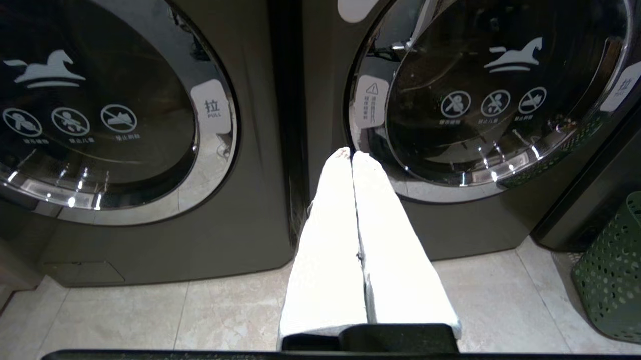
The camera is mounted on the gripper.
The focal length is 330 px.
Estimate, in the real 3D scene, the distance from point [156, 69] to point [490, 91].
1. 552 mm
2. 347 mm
1
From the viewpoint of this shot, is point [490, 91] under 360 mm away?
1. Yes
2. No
2
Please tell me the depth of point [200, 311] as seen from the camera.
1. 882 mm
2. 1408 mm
1
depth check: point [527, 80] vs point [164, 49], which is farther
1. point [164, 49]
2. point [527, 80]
2
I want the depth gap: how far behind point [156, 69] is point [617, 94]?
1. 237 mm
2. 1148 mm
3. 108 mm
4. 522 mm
3
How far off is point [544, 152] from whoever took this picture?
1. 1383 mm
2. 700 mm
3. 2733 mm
2
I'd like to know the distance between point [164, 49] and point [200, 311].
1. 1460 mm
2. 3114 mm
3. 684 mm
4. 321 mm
3
